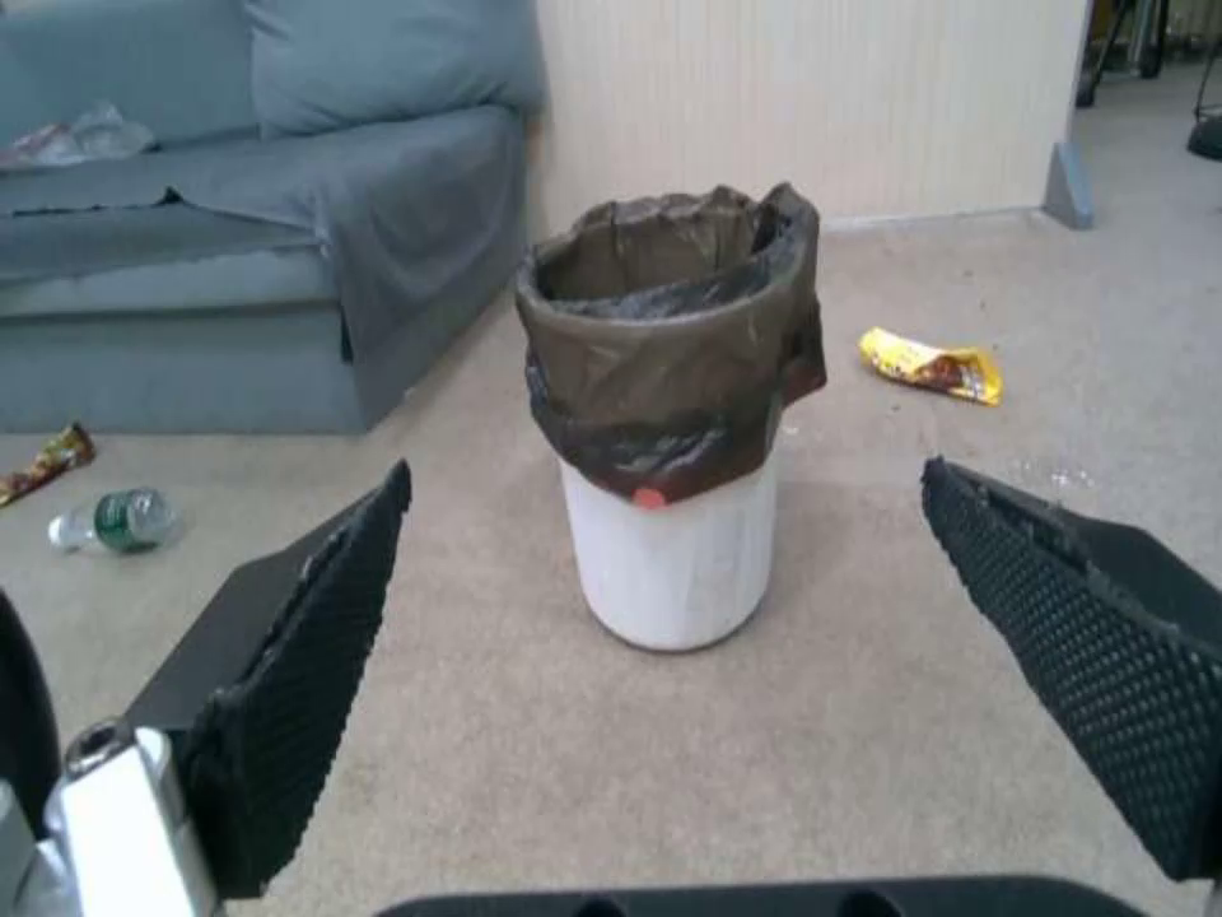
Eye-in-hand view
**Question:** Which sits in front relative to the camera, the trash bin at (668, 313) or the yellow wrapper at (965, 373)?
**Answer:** the trash bin

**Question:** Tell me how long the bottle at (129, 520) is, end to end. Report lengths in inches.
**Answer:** 7.1 inches

